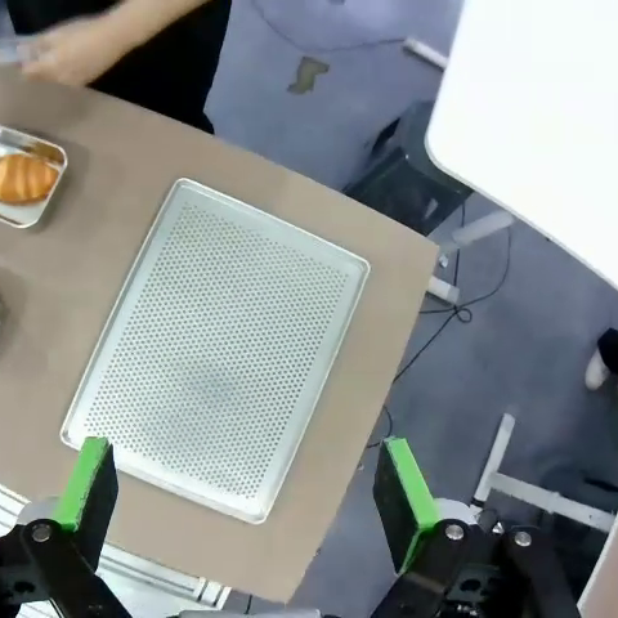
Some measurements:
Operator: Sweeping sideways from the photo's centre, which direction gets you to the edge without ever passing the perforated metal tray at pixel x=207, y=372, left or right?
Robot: right
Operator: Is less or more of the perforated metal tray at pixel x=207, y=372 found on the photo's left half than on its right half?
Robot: more
